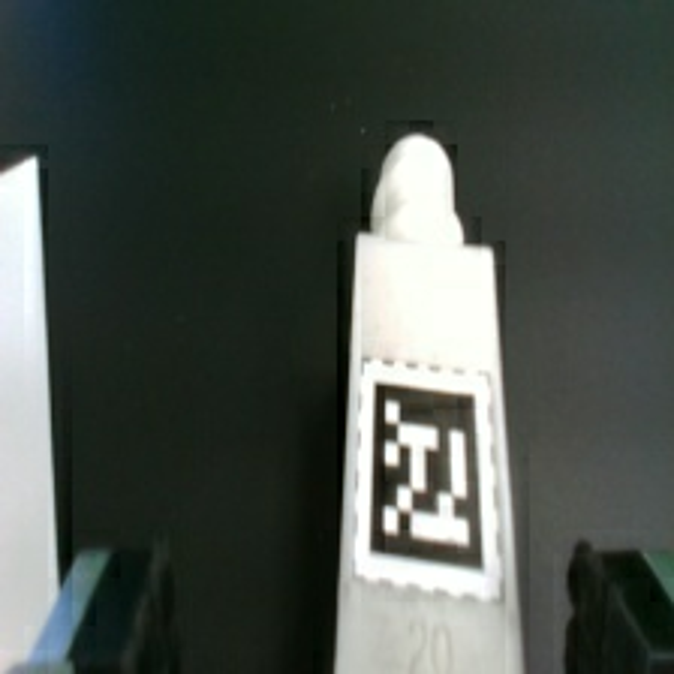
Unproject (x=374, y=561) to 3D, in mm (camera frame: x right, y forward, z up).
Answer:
(6, 81, -22)

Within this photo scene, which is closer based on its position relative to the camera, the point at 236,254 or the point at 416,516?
the point at 416,516

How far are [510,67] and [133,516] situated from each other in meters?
0.15

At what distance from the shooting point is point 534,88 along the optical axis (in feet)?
0.56

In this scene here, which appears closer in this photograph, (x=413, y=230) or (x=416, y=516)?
(x=416, y=516)

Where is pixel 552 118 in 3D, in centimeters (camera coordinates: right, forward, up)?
(7.3, 16.5, 4.1)

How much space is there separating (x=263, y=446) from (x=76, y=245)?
0.07 m

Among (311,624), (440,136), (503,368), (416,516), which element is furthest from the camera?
(440,136)

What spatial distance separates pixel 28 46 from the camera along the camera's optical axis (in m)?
0.18

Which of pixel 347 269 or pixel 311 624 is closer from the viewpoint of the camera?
pixel 311 624

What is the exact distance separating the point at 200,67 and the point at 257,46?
21mm

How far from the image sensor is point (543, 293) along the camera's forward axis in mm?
140

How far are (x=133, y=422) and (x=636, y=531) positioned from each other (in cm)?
12.8

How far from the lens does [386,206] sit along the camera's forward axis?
0.12m

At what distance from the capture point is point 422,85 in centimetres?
17.1

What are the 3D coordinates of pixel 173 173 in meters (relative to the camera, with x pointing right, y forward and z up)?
(-0.056, 0.158, 0.030)

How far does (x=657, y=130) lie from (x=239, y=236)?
14.2cm

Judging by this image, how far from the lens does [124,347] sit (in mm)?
135

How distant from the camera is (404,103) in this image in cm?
16.8

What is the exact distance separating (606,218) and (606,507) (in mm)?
57

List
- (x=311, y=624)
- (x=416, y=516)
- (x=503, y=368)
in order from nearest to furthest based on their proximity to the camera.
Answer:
(x=416, y=516), (x=311, y=624), (x=503, y=368)

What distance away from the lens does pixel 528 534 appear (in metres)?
0.12

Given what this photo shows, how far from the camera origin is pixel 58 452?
12.4 centimetres
